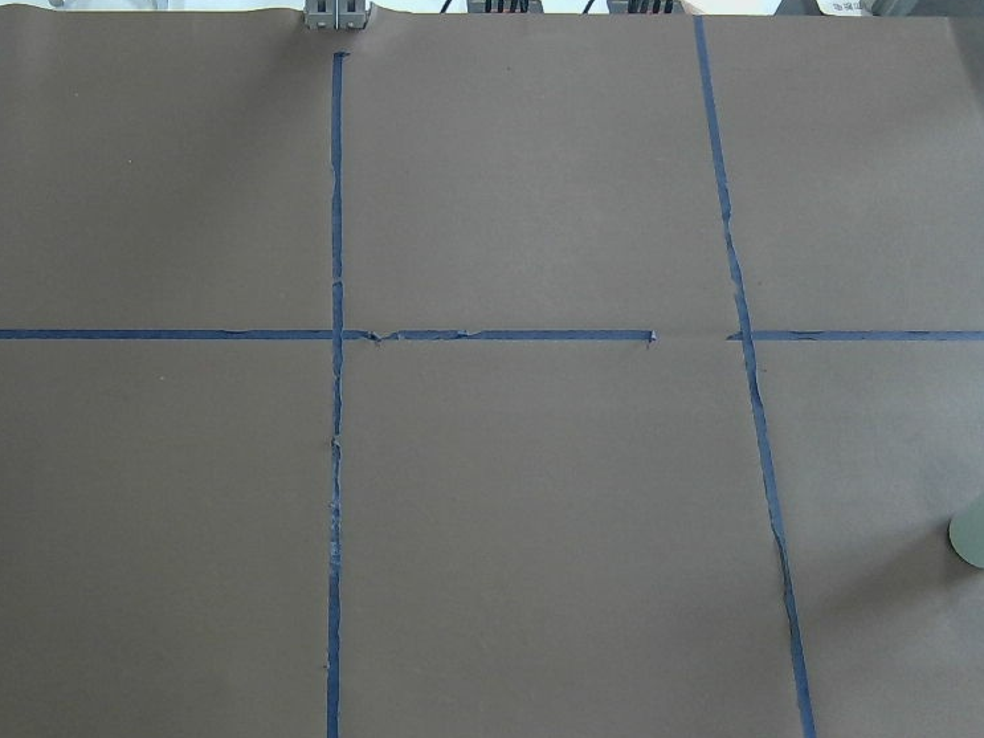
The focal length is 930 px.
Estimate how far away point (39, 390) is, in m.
0.87
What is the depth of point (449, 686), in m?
0.78
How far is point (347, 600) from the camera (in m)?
0.81
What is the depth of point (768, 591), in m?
0.82
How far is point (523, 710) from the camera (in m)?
0.78
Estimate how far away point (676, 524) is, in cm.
83.0
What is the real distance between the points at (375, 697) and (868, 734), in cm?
40.9
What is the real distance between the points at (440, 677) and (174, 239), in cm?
50.3
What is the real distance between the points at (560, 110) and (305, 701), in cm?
66.3
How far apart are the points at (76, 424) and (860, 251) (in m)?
0.79
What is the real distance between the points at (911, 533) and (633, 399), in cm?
26.9
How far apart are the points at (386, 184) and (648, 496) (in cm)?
41.1
